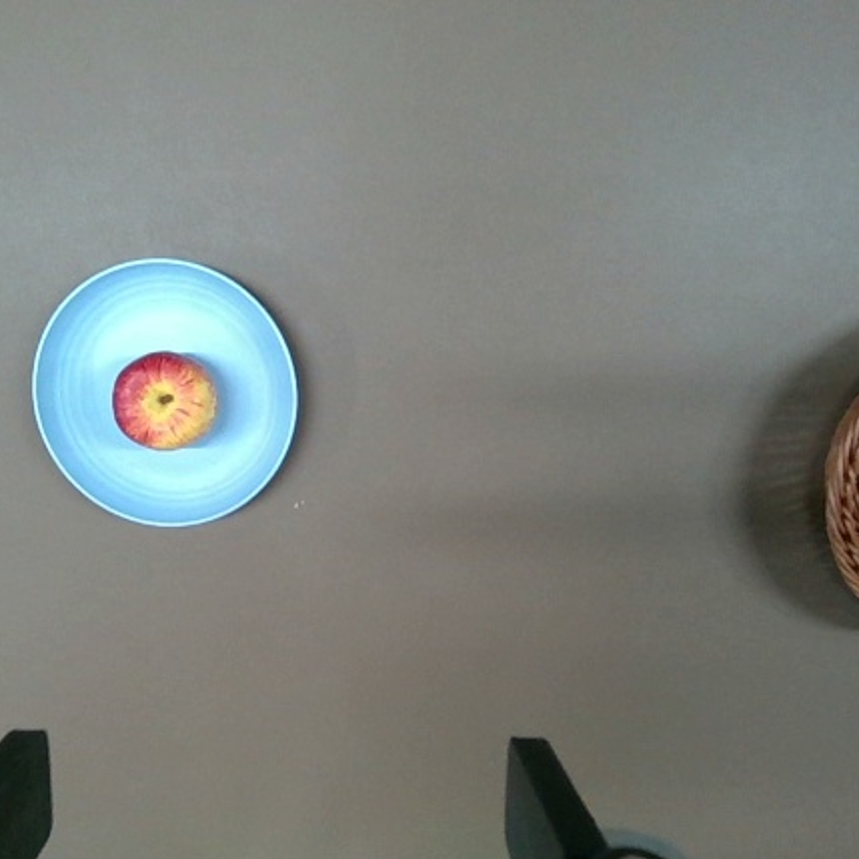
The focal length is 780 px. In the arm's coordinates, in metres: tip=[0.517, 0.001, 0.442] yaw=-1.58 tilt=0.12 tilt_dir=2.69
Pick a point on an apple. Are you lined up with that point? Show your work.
Apple: pixel (167, 399)
Going straight down, the gripper lands at: (345, 454)
Error right in the picture ≈ -0.119 m
Error up in the picture ≈ 0.050 m
Picture right, in the arm's axes = (cos(yaw), sin(yaw)) = (cos(-1.58), sin(-1.58)) = (-0.009, -1.000)
Picture up, in the arm's axes = (-sin(yaw), cos(yaw)) = (1.000, -0.009)
Move = error right × picture right + error up × picture up = -0.119 × (-0.009, -1.000) + 0.050 × (1.000, -0.009) = (0.051, 0.119) m
New position = tip + move = (0.517, 0.001) + (0.051, 0.119) = (0.568, 0.120) m
Distance to move = √(0.051² + 0.119²) = 0.129 m
Lined up (within 0.02 m)? 0.129 ≥ 0.02, so no
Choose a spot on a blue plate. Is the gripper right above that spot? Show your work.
Blue plate: pixel (229, 457)
Going straight down, the gripper lands at: (345, 454)
Error right in the picture ≈ -0.089 m
Error up in the picture ≈ 0.000 m
Picture right, in the arm's axes = (cos(yaw), sin(yaw)) = (cos(-1.58), sin(-1.58)) = (-0.009, -1.000)
Picture up, in the arm's axes = (-sin(yaw), cos(yaw)) = (1.000, -0.009)
Move = error right × picture right + error up × picture up = -0.089 × (-0.009, -1.000) + 0.000 × (1.000, -0.009) = (0.001, 0.089) m
New position = tip + move = (0.517, 0.001) + (0.001, 0.089) = (0.518, 0.090) m
Distance to move = √(0.001² + 0.089²) = 0.089 m
Lined up (within 0.02 m)? 0.089 ≥ 0.02, so no
